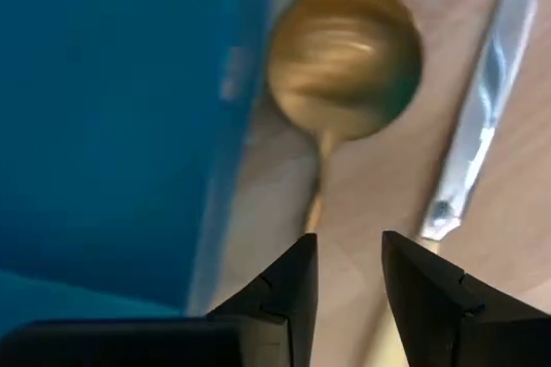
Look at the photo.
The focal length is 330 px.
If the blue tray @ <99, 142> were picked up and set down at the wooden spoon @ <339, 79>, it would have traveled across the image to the right.
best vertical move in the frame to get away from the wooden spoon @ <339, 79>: down
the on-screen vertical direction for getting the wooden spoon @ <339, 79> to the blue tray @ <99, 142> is down
